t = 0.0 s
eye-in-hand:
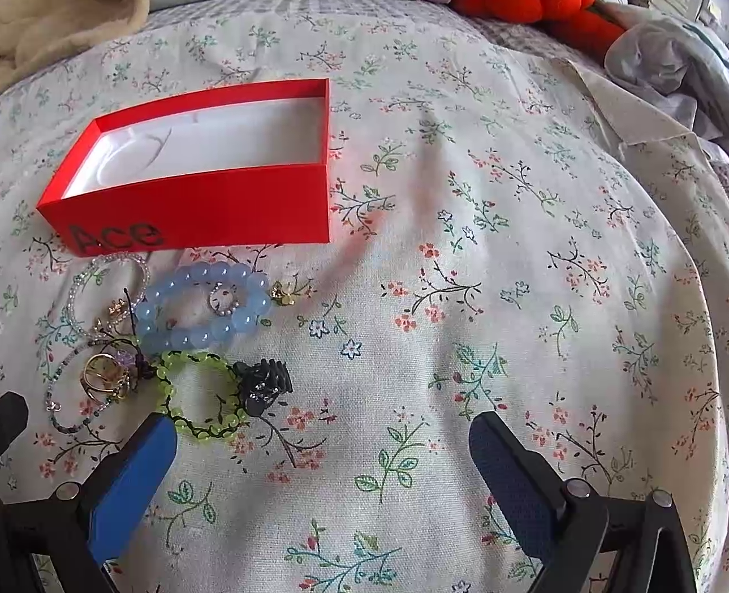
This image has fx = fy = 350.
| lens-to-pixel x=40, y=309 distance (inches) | 6.2 |
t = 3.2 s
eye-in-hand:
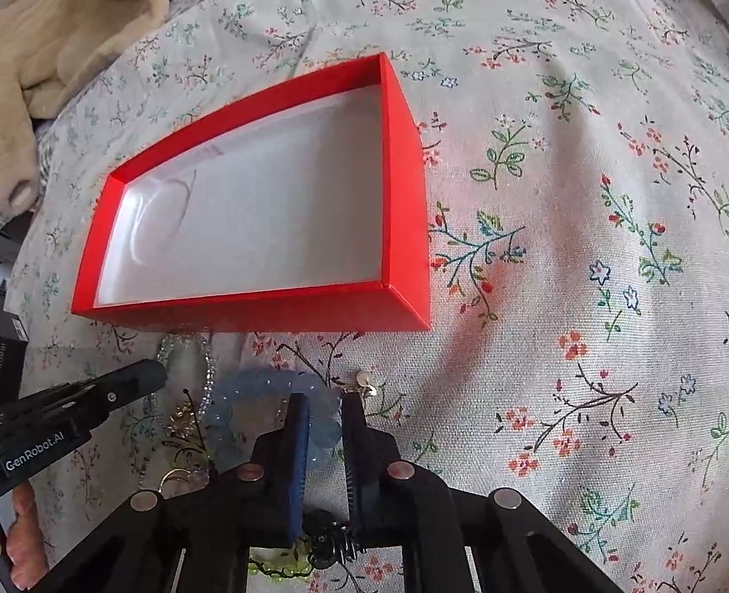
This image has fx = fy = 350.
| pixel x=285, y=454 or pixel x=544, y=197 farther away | pixel x=544, y=197 |
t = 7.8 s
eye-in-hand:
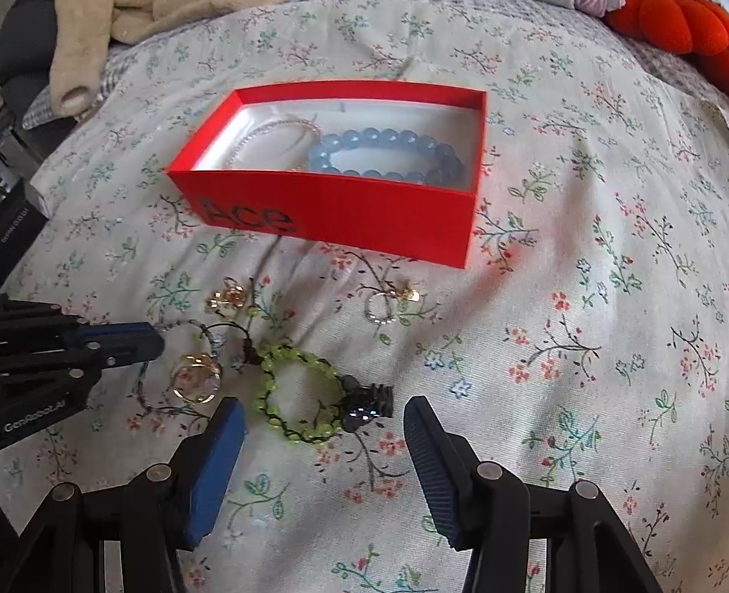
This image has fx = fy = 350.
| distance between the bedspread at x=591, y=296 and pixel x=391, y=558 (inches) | 6.5 |
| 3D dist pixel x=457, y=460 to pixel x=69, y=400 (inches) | 6.1 |
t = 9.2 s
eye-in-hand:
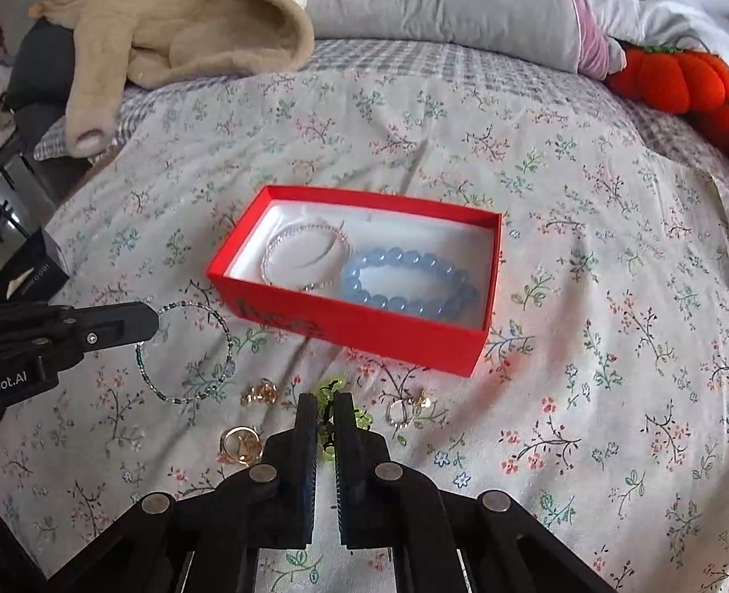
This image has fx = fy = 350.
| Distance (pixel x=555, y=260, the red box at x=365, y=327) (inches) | 7.0 |
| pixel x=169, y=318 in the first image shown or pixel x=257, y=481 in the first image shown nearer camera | pixel x=257, y=481 in the first image shown |
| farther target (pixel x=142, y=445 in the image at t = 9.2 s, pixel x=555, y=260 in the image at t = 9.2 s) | pixel x=555, y=260 in the image at t = 9.2 s |
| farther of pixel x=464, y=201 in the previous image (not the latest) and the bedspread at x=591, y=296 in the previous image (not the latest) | bedspread at x=591, y=296 in the previous image (not the latest) |
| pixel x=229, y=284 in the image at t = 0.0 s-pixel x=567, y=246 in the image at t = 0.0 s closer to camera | pixel x=229, y=284 in the image at t = 0.0 s |
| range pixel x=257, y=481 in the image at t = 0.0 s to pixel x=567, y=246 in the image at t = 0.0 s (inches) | 9.3 |
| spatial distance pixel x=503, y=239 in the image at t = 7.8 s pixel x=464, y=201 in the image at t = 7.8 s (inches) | 2.7 |
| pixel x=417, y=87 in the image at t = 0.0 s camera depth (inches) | 13.3 |
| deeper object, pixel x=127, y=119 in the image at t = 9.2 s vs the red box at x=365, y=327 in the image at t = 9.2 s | pixel x=127, y=119 in the image at t = 9.2 s |
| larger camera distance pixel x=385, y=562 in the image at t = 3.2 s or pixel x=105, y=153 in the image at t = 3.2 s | pixel x=105, y=153 in the image at t = 3.2 s |
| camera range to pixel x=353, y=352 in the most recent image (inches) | 9.1 |
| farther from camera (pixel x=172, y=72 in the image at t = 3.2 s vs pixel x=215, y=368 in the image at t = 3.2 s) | pixel x=172, y=72 in the image at t = 3.2 s |
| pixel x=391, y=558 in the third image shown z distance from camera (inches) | 4.5 |
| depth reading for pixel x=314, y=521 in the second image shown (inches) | 4.4 |
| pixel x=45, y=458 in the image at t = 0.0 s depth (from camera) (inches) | 4.3 |
